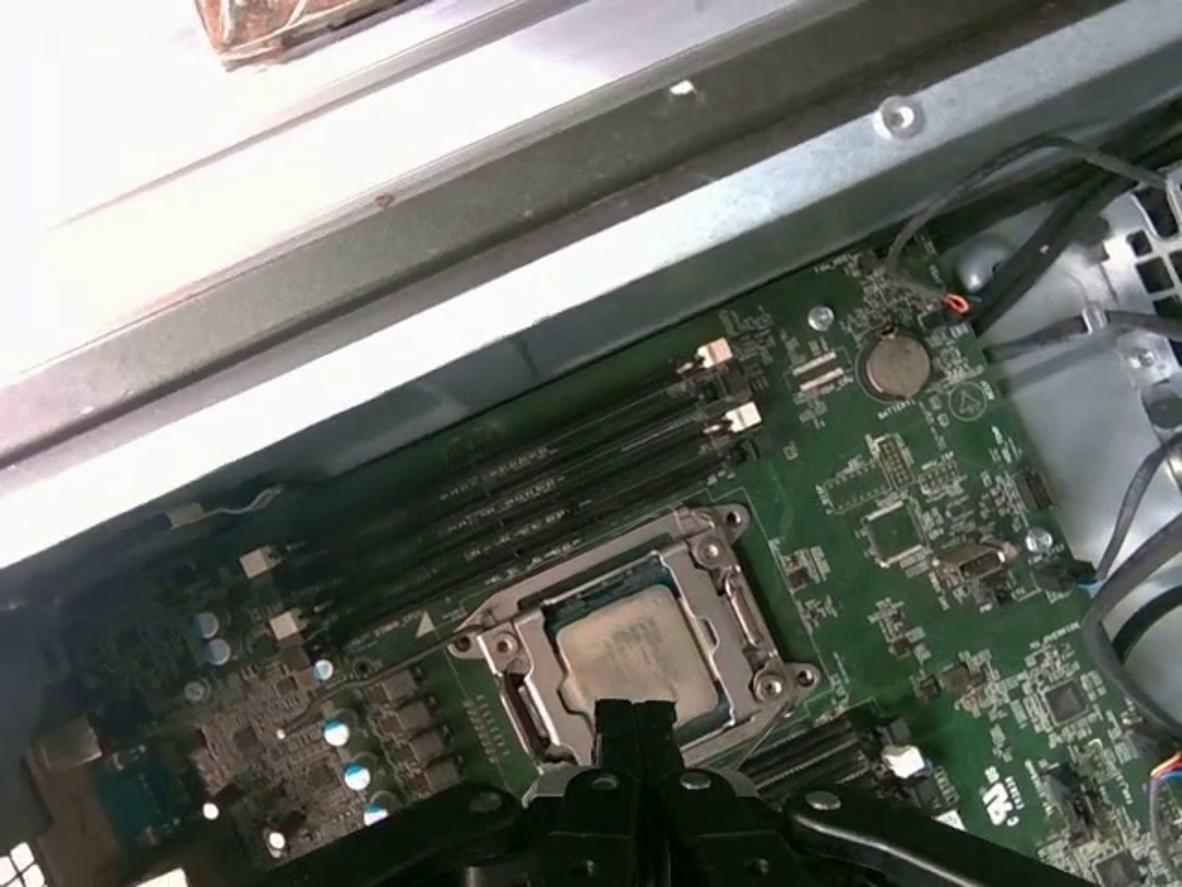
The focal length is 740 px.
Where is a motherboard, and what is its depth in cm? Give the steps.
Position in the image: (772, 522)
Edge pixels: (171, 561), (1085, 571)
Span in pixels = sqrt((1085 - 171)^2 + (571 - 561)^2) = 914 px
True span: about 28.1 cm
Distance = focal length * true span / span in pixels = 740 * 28.1 / 914 = 22.8 cm
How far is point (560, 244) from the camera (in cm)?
8.3
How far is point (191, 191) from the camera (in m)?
0.25
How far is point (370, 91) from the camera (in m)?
0.26
